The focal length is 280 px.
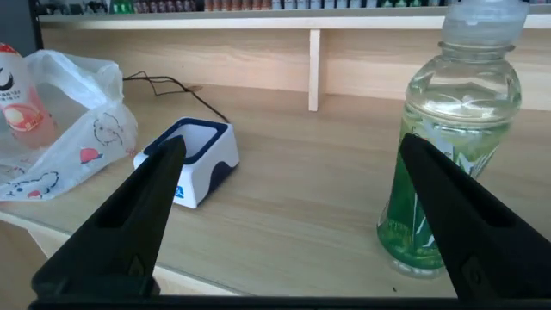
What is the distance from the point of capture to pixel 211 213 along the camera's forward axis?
0.357 metres

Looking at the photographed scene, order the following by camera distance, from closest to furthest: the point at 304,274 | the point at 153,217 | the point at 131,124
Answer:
1. the point at 153,217
2. the point at 304,274
3. the point at 131,124

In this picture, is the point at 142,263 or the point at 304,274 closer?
the point at 142,263

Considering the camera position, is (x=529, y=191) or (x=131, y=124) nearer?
(x=529, y=191)

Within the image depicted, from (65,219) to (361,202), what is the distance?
383mm

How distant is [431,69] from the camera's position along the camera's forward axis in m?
0.177

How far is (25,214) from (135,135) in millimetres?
203

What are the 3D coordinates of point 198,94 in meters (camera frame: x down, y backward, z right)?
(-0.162, -0.719, -0.196)

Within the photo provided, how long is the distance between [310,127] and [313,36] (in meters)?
0.166

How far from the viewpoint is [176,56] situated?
76.9cm

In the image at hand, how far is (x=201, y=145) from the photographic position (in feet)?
1.240

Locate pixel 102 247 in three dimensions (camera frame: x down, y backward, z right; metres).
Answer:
(0.022, -0.069, -0.042)

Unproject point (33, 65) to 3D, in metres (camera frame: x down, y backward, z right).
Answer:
(-0.174, -0.525, -0.456)

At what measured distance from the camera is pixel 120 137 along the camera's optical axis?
481mm

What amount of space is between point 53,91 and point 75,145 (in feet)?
0.798

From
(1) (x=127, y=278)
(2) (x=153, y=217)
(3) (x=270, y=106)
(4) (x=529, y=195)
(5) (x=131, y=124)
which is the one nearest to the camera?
(1) (x=127, y=278)

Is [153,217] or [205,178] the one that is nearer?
[153,217]

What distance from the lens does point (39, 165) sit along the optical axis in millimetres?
412

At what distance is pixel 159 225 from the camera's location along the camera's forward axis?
3.72 inches

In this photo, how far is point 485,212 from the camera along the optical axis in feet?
0.265

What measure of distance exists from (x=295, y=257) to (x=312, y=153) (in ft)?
0.643

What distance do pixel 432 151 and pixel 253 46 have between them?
0.639m

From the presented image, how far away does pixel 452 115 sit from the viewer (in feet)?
0.532
